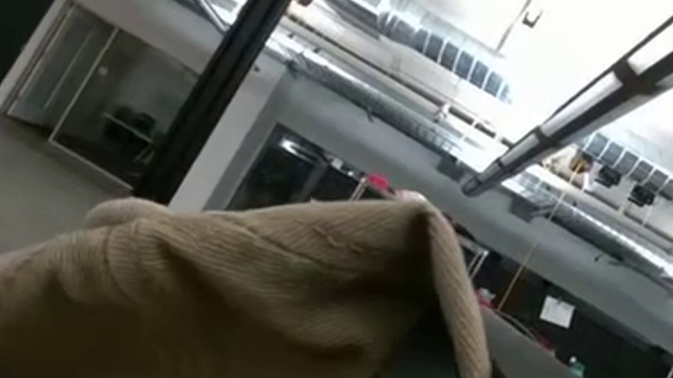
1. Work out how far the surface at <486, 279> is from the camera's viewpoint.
506.4 cm
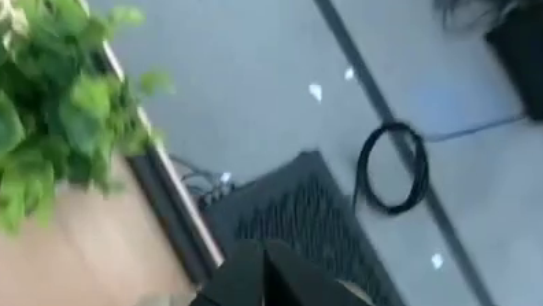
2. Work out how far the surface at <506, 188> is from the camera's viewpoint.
191.5 cm
